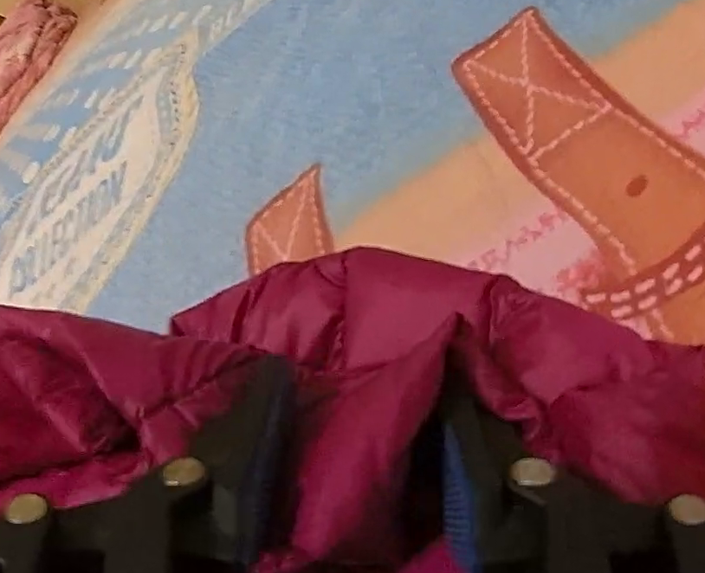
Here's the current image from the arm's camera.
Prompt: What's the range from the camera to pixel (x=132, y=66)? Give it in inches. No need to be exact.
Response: 20 inches

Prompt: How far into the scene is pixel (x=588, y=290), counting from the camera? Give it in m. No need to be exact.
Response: 0.12 metres

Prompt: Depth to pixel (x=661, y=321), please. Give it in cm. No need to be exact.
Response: 11 centimetres

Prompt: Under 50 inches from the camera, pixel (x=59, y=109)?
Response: yes

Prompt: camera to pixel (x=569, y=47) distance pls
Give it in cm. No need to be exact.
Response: 17 centimetres

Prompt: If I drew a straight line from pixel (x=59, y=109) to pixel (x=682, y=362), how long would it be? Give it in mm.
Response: 800 millimetres

